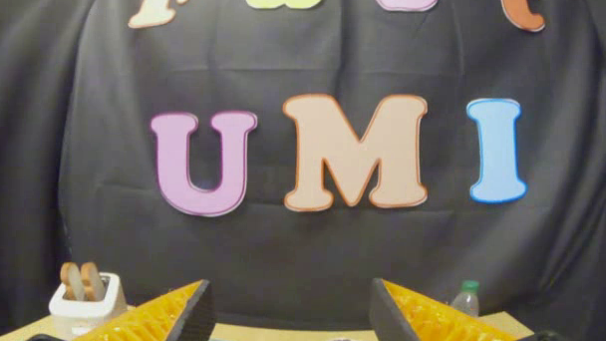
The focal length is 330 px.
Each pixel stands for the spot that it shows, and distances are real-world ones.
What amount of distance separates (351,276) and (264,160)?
1.234 ft

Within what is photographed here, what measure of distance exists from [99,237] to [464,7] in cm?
125.9

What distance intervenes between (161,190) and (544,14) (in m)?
1.252

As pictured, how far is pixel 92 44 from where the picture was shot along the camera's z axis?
806 mm

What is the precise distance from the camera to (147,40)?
31.05 inches

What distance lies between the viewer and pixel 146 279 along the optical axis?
30.49 inches

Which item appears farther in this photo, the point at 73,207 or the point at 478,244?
the point at 73,207

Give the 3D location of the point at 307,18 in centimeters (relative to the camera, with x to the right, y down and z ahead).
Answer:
(1.2, -44.1, 74.7)

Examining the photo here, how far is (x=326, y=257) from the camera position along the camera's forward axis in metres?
0.737

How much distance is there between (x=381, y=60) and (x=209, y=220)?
1.988 ft

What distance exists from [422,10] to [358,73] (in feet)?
0.928

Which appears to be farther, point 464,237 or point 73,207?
point 73,207

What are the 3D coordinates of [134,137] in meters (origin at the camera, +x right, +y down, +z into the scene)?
(-0.445, -0.097, 0.777)

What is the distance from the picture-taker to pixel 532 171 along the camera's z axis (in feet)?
2.219

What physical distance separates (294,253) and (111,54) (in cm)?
82.8

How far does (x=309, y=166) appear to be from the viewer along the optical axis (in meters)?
0.738

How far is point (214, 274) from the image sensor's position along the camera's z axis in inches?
29.91

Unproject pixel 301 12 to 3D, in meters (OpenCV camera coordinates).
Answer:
(-0.003, -0.465, 0.750)

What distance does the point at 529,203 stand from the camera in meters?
0.671

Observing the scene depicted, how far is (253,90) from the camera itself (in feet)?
2.477
